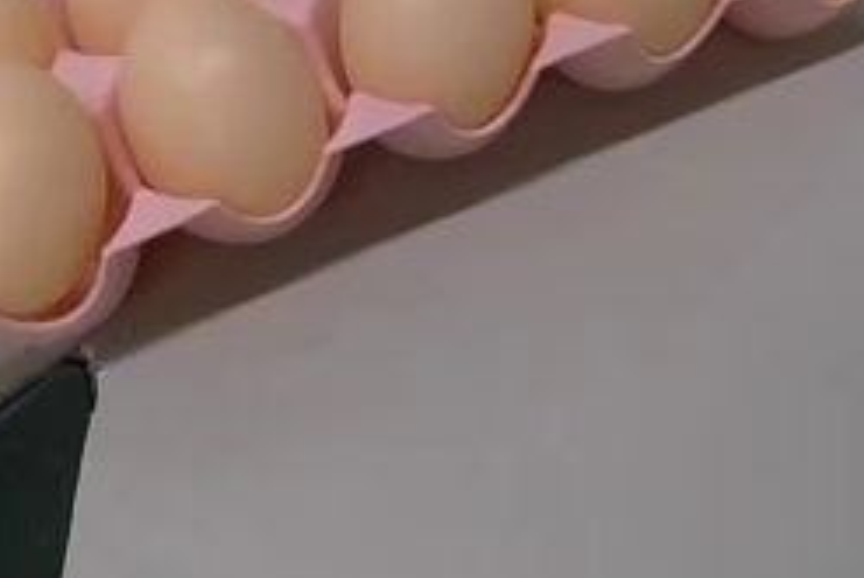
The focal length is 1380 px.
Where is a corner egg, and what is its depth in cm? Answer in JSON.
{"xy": [225, 120], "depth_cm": 25.6}
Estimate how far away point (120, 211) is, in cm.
26.6
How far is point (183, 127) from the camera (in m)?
0.256
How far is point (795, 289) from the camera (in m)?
0.266
